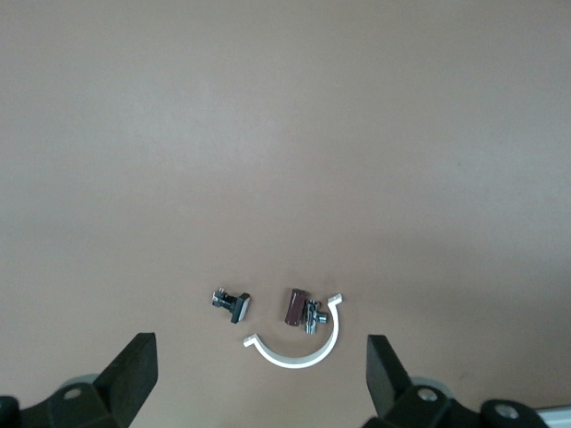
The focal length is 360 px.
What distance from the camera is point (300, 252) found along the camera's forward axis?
64.5 centimetres

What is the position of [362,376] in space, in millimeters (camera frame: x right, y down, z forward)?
(143, 304, 660)

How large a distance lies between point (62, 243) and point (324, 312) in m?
0.514

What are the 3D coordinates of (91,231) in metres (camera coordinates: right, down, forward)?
(-0.366, 0.032, 0.670)

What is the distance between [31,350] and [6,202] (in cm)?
29.7

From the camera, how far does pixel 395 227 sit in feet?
2.060

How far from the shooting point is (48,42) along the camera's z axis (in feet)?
2.100

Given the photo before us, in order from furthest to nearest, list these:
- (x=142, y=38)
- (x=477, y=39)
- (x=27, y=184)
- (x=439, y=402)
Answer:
(x=27, y=184), (x=142, y=38), (x=477, y=39), (x=439, y=402)

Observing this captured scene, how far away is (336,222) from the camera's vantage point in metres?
0.635

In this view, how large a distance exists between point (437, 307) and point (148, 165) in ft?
1.911

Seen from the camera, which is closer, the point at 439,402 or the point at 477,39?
the point at 439,402

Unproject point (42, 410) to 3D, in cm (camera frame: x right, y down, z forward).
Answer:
(-7.1, 5.7, 10.3)

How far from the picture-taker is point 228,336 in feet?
2.203

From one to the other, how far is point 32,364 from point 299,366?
21.21 inches

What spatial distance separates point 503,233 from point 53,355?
0.882 m

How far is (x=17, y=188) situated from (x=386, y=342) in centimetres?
76.7

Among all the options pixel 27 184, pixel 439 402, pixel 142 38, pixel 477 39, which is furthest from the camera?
pixel 27 184

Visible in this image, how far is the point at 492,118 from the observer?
0.597 meters

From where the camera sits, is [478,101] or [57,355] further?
[57,355]

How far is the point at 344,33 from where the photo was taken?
60.1 cm

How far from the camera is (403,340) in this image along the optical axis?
0.647 m

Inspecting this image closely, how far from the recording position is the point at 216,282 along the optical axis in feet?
2.173

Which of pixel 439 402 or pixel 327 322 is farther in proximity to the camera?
pixel 327 322
